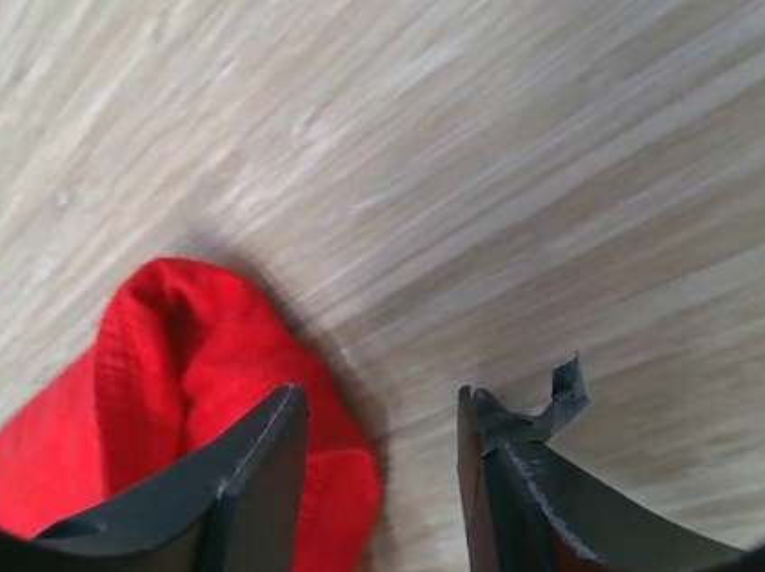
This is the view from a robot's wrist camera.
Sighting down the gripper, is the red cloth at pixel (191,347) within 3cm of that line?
no
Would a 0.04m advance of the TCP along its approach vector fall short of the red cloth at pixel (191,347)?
no
